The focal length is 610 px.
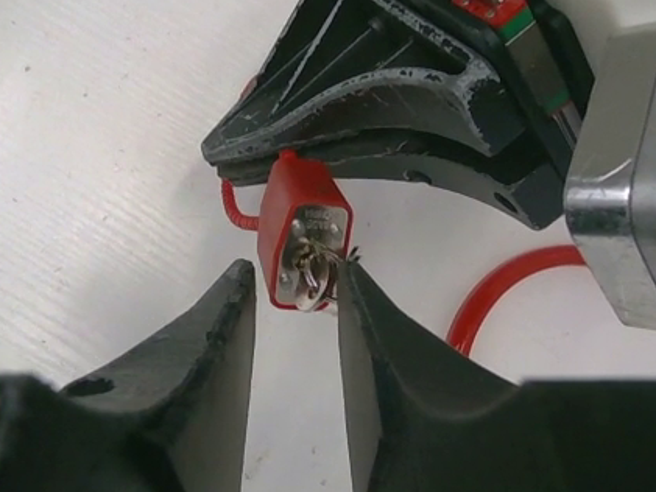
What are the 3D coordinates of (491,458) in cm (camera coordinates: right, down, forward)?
(1.1, 1.4, 4.3)

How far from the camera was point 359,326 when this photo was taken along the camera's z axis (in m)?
0.104

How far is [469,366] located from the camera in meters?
0.087

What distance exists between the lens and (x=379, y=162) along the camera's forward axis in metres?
0.181

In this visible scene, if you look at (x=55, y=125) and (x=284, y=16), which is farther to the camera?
(x=284, y=16)

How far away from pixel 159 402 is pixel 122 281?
237 millimetres

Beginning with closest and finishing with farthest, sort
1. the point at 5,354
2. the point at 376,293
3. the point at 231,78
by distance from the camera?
the point at 376,293
the point at 5,354
the point at 231,78

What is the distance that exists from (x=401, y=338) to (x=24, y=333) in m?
0.232

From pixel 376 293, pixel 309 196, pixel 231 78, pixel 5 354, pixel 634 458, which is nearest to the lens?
pixel 634 458

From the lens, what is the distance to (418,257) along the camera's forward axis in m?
0.342

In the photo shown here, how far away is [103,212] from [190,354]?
0.721ft

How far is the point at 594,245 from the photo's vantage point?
0.090 meters

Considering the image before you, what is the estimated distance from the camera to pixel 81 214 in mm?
284

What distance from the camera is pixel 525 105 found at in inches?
5.11

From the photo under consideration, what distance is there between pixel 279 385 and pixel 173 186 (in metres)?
0.114

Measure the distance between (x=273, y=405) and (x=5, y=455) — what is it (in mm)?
286

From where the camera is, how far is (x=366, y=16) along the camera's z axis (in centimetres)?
17.9

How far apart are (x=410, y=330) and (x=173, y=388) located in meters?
0.042

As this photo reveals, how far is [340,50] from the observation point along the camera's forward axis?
0.607 feet

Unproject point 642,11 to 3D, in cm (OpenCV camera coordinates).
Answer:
(5.1, -3.8, 9.8)

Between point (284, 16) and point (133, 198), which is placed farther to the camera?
point (284, 16)

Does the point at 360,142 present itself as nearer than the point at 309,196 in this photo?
No

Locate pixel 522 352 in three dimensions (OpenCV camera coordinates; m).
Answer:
(0.112, 0.061, 0.360)
